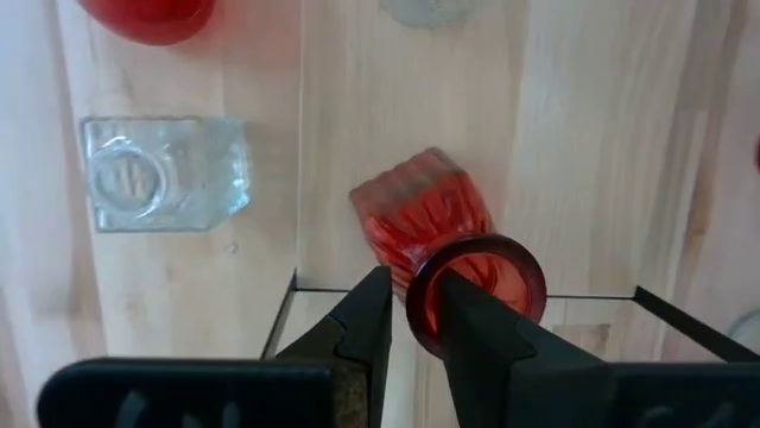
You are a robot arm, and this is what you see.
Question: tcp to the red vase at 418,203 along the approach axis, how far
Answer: Roughly 0.035 meters.

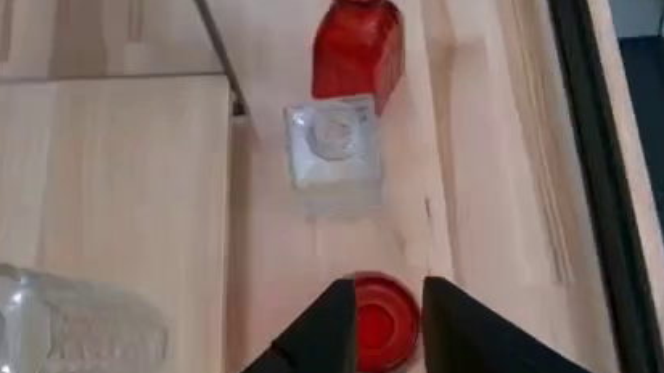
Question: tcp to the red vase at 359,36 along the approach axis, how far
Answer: Roughly 0.218 meters.

